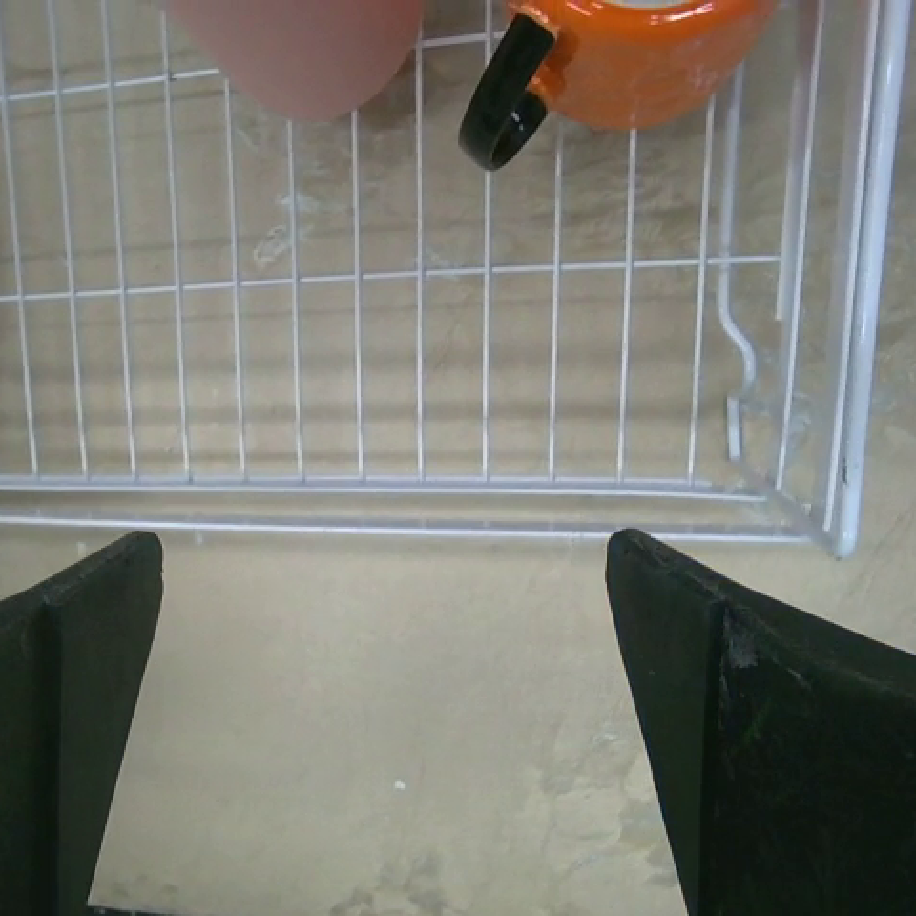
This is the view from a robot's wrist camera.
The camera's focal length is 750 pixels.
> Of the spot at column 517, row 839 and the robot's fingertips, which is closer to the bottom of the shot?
the spot at column 517, row 839
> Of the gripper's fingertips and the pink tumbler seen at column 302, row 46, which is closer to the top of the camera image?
the pink tumbler seen at column 302, row 46
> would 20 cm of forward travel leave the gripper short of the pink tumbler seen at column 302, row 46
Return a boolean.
false
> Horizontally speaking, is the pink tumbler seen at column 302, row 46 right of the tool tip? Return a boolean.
false
